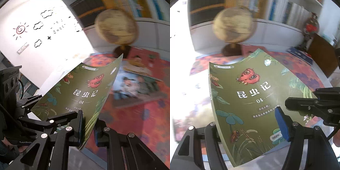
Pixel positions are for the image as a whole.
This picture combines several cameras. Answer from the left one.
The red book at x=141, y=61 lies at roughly 277 millimetres from the camera.
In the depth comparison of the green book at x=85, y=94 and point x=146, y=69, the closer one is the green book at x=85, y=94.
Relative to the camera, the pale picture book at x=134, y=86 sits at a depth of 235 millimetres.
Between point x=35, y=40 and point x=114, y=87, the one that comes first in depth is point x=114, y=87.
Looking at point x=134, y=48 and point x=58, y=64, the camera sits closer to point x=134, y=48.
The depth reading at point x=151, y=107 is 169 millimetres.
